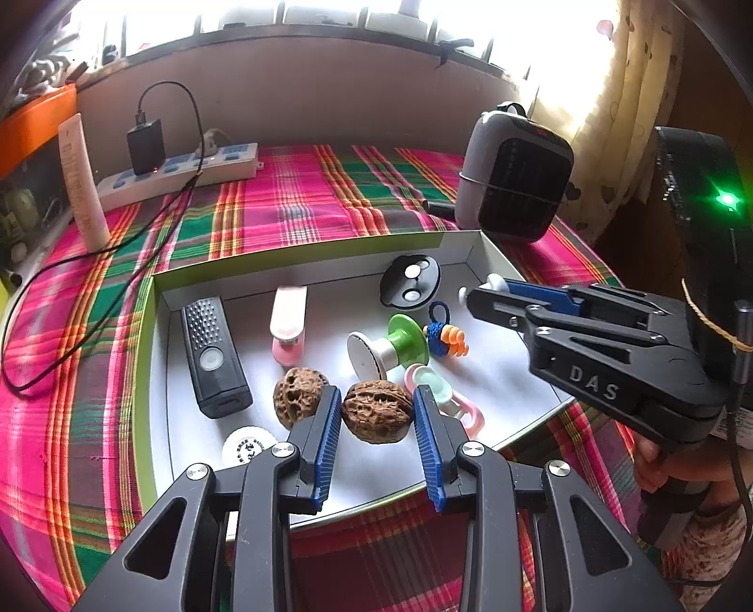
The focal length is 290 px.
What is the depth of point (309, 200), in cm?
27.5
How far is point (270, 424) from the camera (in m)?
0.132
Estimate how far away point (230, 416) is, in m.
0.129
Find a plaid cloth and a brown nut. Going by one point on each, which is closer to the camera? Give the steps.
Plaid cloth: at (343, 192), depth ≈ 29.6 cm
Brown nut: at (377, 408), depth ≈ 10.8 cm
Depths: 10.8 < 29.6
Answer: brown nut
